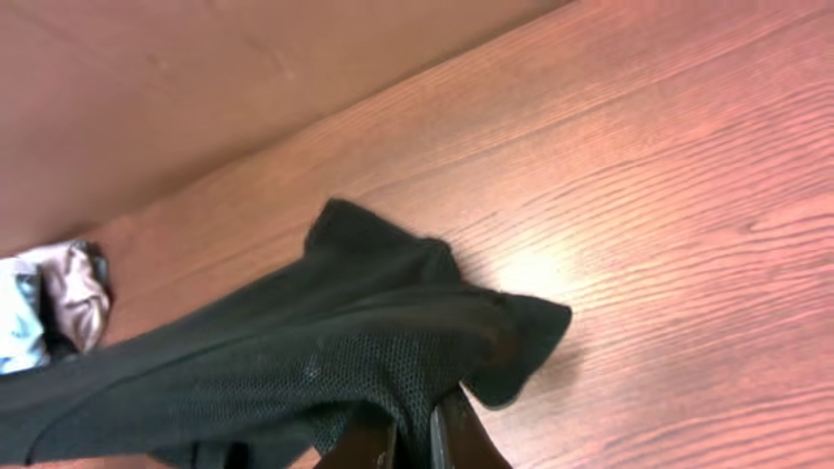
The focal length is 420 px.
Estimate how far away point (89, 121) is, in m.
0.534
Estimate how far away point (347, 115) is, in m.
0.667
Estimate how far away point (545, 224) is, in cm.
52.1
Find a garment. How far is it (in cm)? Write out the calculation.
Pixel: (71, 265)
Edge pixels: (53, 245), (102, 333)
Size in the image = sqrt((102 - 53)^2 + (333 - 245)^2) = 101 px
Physical size ≈ 16.5 cm
Depth = focal length * physical size / size in the image = 420 * 16.5 / 101 = 68.6 cm
